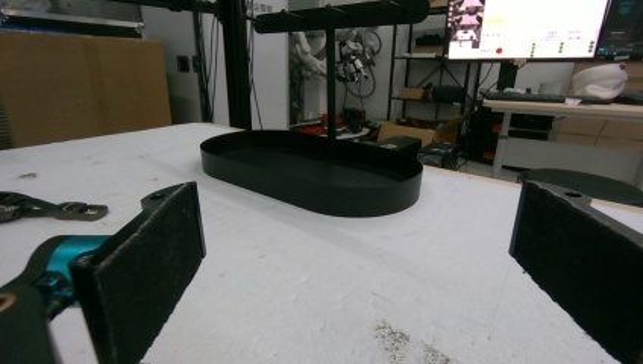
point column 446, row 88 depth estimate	9.5 feet
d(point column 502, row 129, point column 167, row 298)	5.9 feet
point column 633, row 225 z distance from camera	1.0 feet
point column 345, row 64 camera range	10.1 feet
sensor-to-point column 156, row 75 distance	5.5 feet
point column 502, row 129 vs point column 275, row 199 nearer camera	point column 275, row 199
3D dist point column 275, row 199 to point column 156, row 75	5.4 feet
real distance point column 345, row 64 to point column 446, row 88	3.1 feet
